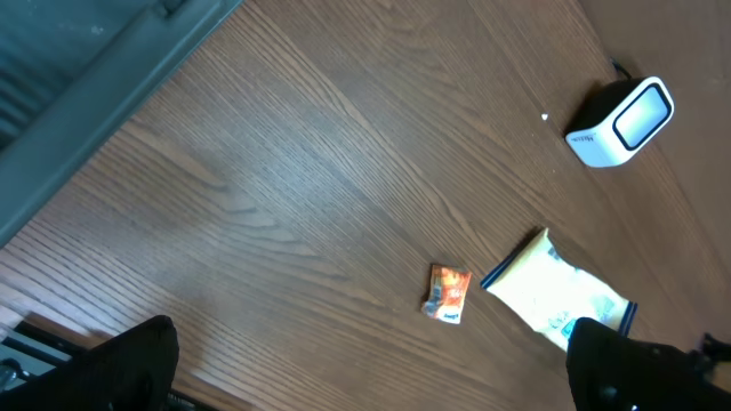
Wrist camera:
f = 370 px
**Question:** To slide the packet at pixel column 554, row 295 away from the centre of the photo, which side of it should I push, right or left? Answer in JSON.
**Answer:** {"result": "left"}

**Question:** Viewed in portrait after a clockwise quarter-turn, does the white barcode scanner lie toward the bottom or top? Answer in JSON.
**Answer:** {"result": "bottom"}

**Question:** Would the right arm have the shorter reach to the packet at pixel column 554, row 295, if arms stood at the photo's left and right edges? Answer in JSON.
**Answer:** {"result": "yes"}

**Question:** Which side should I shove the white barcode scanner from, right or left, so it slides out of the frame across the more distant side edge? Answer in JSON.
**Answer:** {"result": "right"}

**Question:** After turning the picture upside down, would the white barcode scanner end up nearer the bottom edge than the packet at pixel column 554, row 295? Answer in JSON.
**Answer:** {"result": "yes"}

